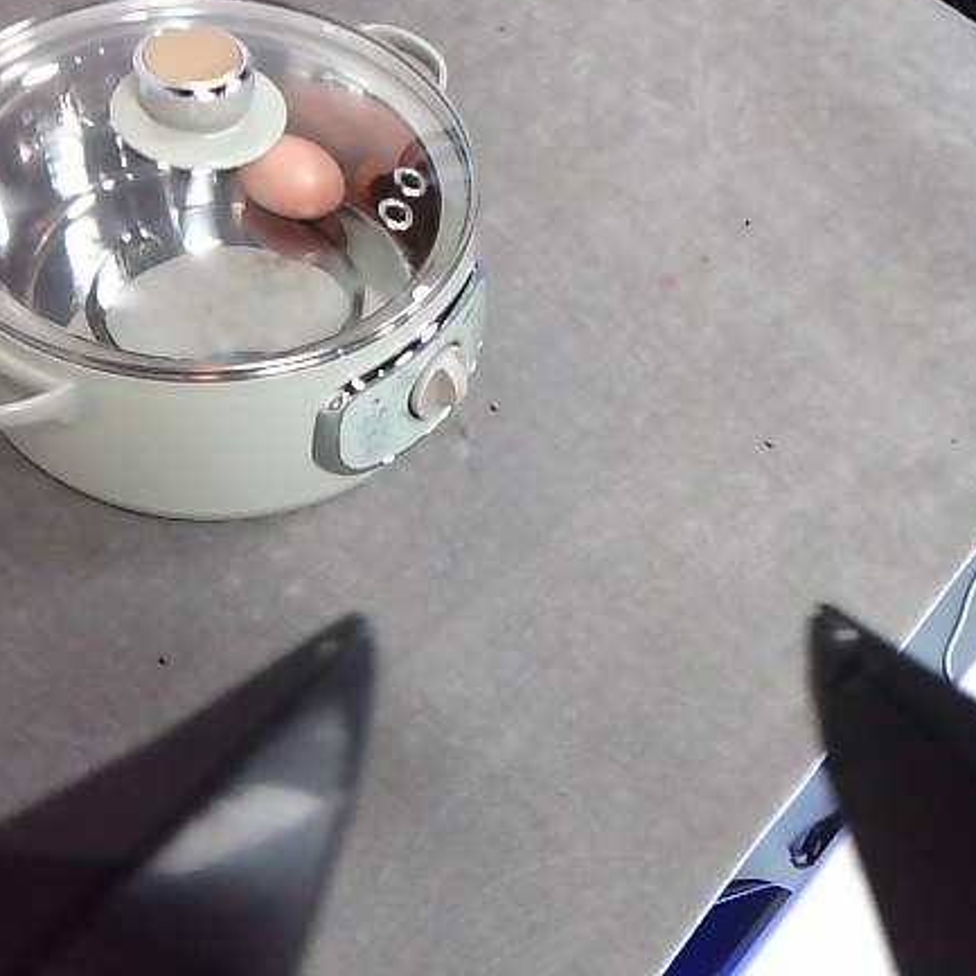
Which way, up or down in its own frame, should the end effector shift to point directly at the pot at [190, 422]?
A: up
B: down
B
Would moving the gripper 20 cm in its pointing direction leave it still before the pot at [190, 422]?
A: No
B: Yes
B
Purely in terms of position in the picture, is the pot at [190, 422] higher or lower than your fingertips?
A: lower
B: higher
B
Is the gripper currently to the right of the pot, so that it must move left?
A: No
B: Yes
B
